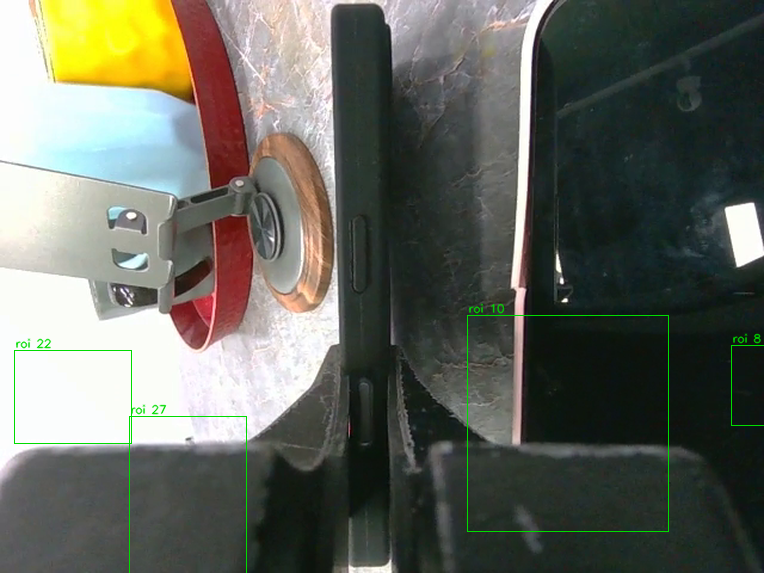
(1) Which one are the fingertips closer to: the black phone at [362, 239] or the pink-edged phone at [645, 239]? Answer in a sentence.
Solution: My pick is the black phone.
